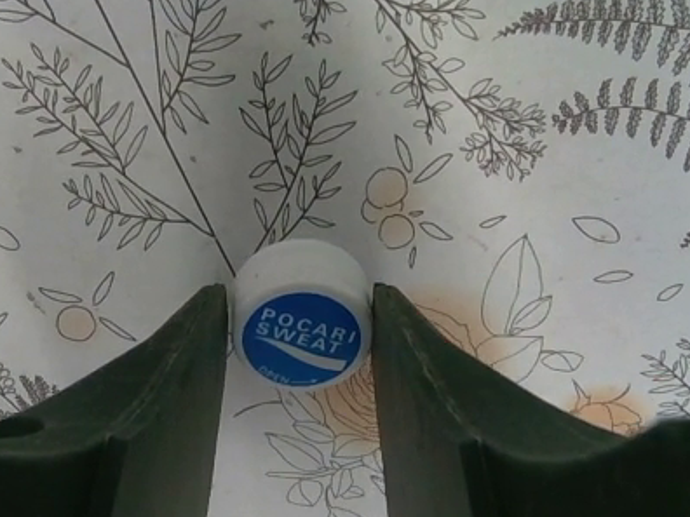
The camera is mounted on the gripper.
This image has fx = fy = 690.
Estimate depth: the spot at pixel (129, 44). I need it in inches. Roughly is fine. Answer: 5 inches
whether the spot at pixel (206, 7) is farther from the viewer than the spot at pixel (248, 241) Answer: No
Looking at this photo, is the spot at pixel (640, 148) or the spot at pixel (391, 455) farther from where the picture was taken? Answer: The spot at pixel (640, 148)
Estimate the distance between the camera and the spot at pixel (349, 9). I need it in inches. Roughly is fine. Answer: 5 inches
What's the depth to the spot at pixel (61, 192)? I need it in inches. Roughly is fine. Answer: 6 inches
